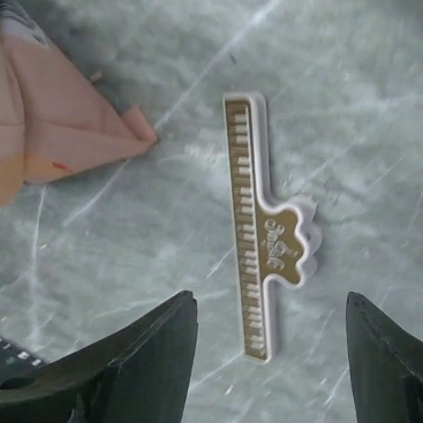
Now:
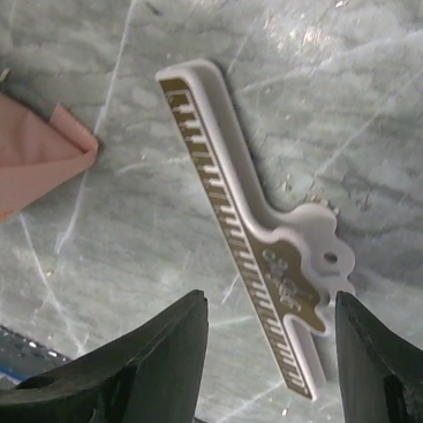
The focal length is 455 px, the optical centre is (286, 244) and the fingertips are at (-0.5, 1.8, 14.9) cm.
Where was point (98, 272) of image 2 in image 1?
[98, 247]
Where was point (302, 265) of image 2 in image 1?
[296, 228]
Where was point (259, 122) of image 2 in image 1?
[280, 138]
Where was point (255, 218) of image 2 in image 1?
[265, 198]
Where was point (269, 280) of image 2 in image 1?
[263, 246]
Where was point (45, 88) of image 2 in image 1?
[127, 92]
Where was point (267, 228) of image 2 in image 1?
[274, 205]
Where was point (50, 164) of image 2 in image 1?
[120, 139]
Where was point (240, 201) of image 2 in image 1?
[259, 184]
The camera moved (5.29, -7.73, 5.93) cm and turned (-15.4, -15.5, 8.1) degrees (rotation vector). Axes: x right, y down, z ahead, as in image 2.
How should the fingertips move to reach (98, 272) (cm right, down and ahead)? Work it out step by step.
Same point in image 1: (98, 247)
Lens distortion: small
Without the rotation = (98, 247) rotated by (15.4, 15.5, -8.1) degrees = (221, 143)
Parallax in y = 143 − 272 = -129 px
Pixels from centre = 143 − 244 = -101 px
Depth = (focal length × move down − pixels from centre × move ahead) / parallax = (455 × (-7.73) − (-101) × 5.93) / (-129) = (-3517.15 − (-598.93)) / (-129) = -2918.22 / (-129) = 22.6 cm
Right of the camera = (x − centre x) × depth / focal length = (98 − 286) × 22.6 / 455 = -9.3 cm
Down from the camera = (y − centre y) × depth / focal length = (272 − 244) × 22.6 / 455 = 1.4 cm
Offset = (right, down, depth) − fingertips = (-9.3, 1.4, 22.6) − (-0.5, 1.8, 14.9) = (-8.8, -0.4, 7.7) cm
Between the fingers? no
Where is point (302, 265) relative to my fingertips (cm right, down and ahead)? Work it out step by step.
Same point in image 1: (296, 228)
Lens distortion: small
Without the rotation = (296, 228) rotated by (15.4, 15.5, -8.1) degrees = (415, 87)
Parallax in y = 87 − 265 = -178 px
Pixels from centre = 87 − 244 = -157 px
Depth = (focal length × move down − pixels from centre × move ahead) / parallax = (455 × (-7.73) − (-157) × 5.93) / (-178) = (-3517.15 − (-931.01)) / (-178) = -2586.14 / (-178) = 14.5 cm
Right of the camera = (x − centre x) × depth / focal length = (302 − 286) × 14.5 / 455 = 0.5 cm
Down from the camera = (y − centre y) × depth / focal length = (265 − 244) × 14.5 / 455 = 0.7 cm
Offset = (right, down, depth) − fingertips = (0.5, 0.7, 14.5) − (-0.5, 1.8, 14.9) = (1.0, -1.1, -0.4) cm
Between the fingers? maybe
